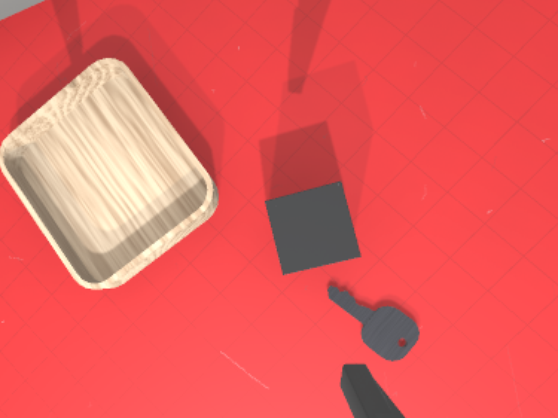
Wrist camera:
1. Determine the distance from the tray at (x=106, y=176) to the spot at (x=415, y=234).
About 15.5 centimeters, straight-line.
2. Determine the distance from the key at (x=380, y=326) to the cube at (x=313, y=228).
About 6.0 centimeters, straight-line.
3. Determine the distance from the spot at (x=506, y=289) to the spot at (x=287, y=360).
About 10.2 centimeters, straight-line.
